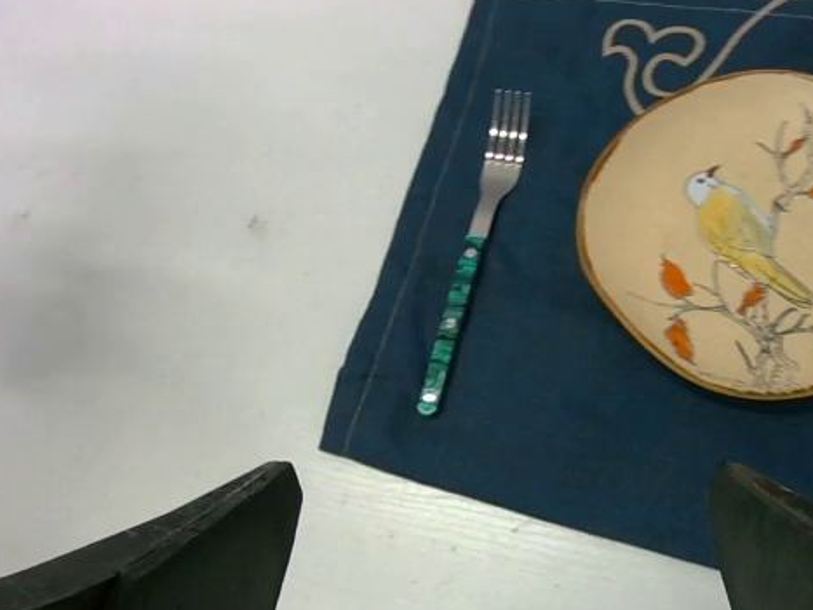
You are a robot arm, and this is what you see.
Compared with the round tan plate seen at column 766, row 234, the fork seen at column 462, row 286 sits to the left in the photo.
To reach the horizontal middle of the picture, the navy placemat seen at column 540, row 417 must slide left.
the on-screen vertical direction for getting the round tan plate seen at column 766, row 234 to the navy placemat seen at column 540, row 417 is down
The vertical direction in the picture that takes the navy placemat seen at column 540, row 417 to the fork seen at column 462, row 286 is up.
